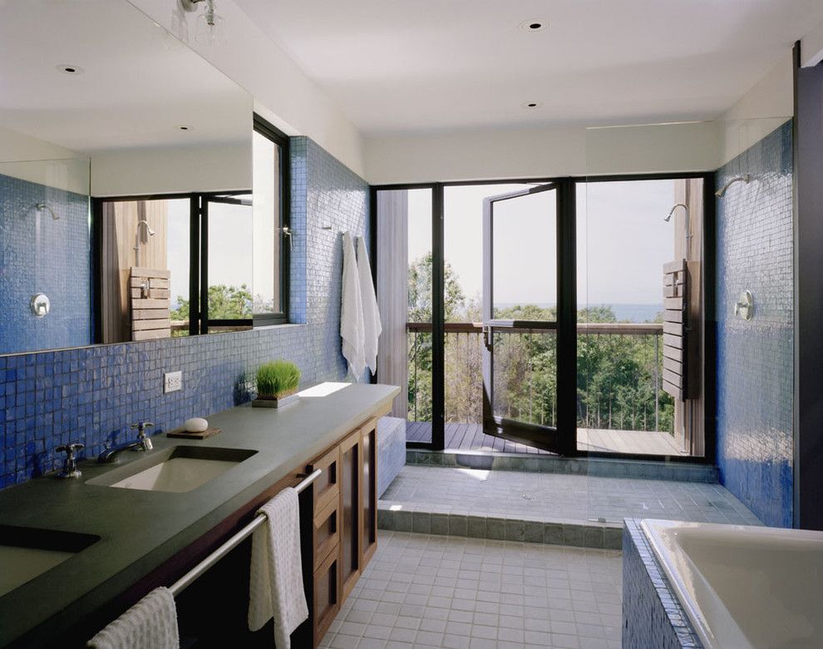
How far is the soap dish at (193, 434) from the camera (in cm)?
194.5
